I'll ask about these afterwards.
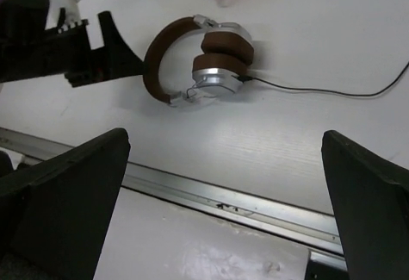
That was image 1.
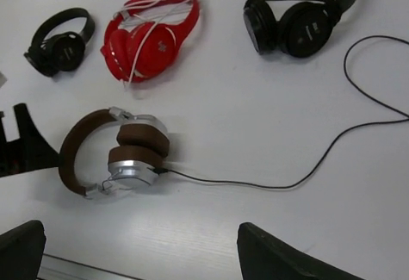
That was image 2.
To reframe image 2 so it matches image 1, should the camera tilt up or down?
down
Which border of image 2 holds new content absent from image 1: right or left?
right
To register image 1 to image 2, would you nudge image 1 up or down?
down
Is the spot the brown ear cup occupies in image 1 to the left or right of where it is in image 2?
right
